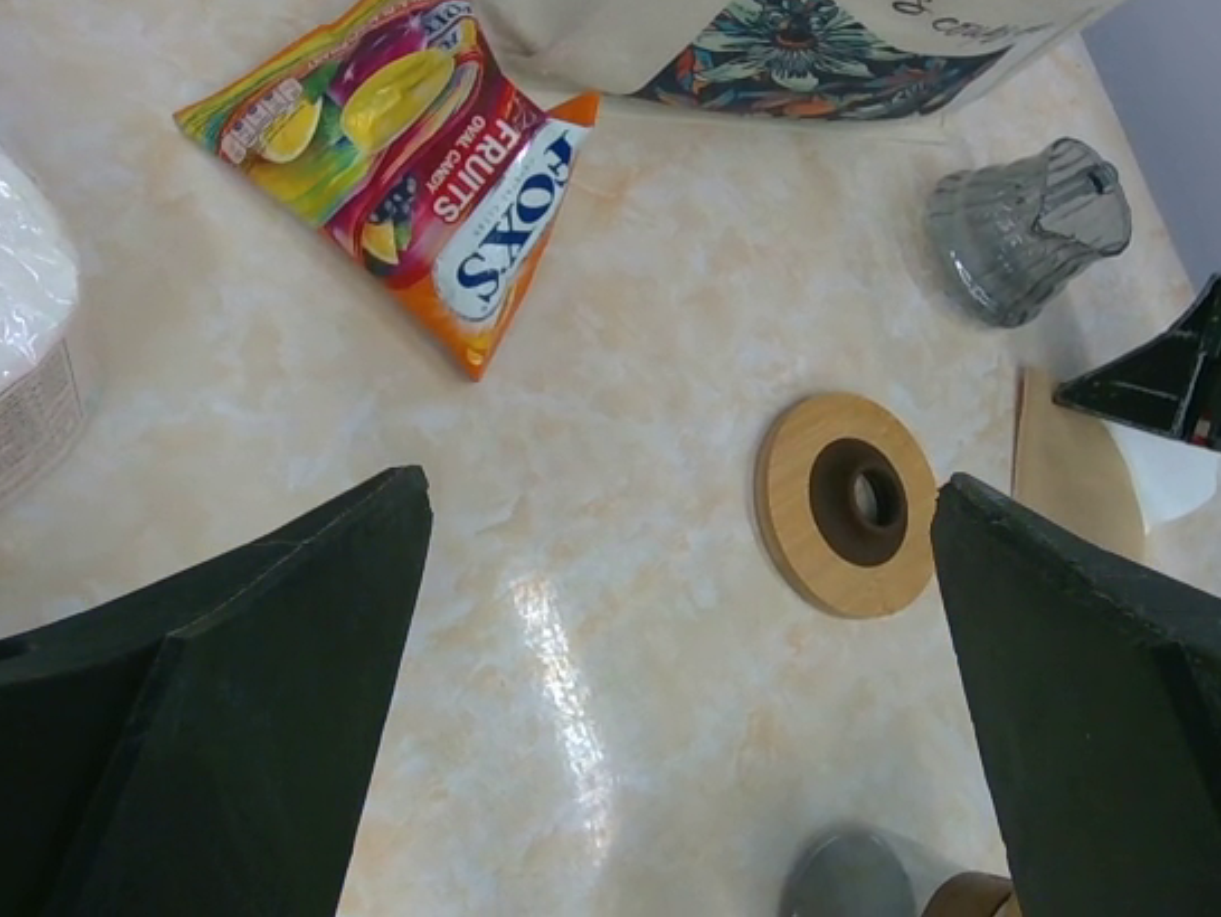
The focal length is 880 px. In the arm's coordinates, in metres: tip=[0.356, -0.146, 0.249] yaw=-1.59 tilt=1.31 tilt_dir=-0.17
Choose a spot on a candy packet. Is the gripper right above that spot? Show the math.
Candy packet: pixel (385, 126)
Spot straight below the gripper: (384, 639)
Gap right in the picture ≈ -0.038 m
Gap up in the picture ≈ 0.187 m
Picture right, in the arm's axes = (cos(yaw), sin(yaw)) = (cos(-1.59), sin(-1.59)) = (-0.019, -1.000)
Picture up, in the arm's axes = (-sin(yaw), cos(yaw)) = (1.000, -0.019)
Move = gap right × picture right + gap up × picture up = -0.038 × (-0.019, -1.000) + 0.187 × (1.000, -0.019) = (0.188, 0.034) m
Goal = tip + move = (0.356, -0.146) + (0.188, 0.034) = (0.544, -0.112) m
Distance to move = √(0.188² + 0.034²) = 0.191 m
Lined up (within 0.02 m)? 0.191 ≥ 0.02, so no
